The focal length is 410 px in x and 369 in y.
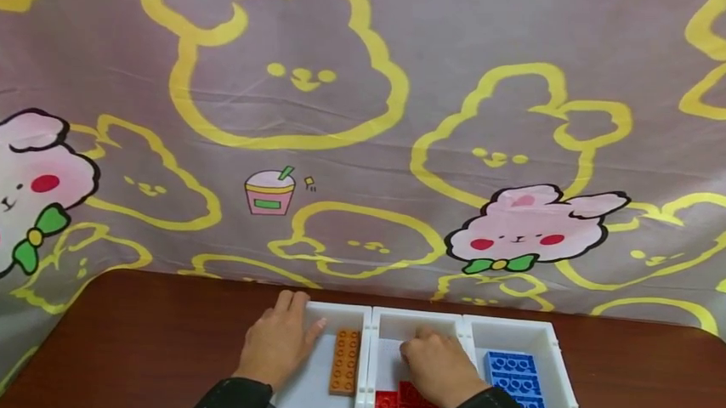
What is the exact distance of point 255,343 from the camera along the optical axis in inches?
17.94

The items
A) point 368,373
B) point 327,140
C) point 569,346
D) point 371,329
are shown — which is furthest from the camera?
point 569,346

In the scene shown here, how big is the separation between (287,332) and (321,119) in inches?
10.64

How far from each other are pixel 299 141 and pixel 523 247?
12.88 inches

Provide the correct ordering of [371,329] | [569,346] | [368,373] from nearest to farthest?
[368,373]
[371,329]
[569,346]

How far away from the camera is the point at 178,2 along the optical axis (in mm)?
310

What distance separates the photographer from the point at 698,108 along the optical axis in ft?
1.194

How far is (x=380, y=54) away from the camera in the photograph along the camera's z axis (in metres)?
0.333

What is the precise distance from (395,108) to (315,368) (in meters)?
0.394

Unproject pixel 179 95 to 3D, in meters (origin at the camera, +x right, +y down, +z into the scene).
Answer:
(-0.159, -0.103, 0.363)

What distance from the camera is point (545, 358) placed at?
50.3cm

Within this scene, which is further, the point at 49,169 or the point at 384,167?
the point at 49,169

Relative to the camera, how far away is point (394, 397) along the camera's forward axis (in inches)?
19.22

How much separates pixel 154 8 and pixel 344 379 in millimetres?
468

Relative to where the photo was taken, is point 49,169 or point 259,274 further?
point 259,274

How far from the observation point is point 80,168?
0.492 meters

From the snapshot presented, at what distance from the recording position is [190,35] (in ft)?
1.066

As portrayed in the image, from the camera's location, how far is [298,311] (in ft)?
1.630

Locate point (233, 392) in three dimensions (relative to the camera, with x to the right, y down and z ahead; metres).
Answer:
(-0.124, 0.201, 0.375)

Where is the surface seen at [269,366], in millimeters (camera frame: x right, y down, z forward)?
(-100, 193, 422)

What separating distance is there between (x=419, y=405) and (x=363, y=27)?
0.452 metres

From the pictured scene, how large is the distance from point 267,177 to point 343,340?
0.272m

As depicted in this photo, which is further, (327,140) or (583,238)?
(583,238)
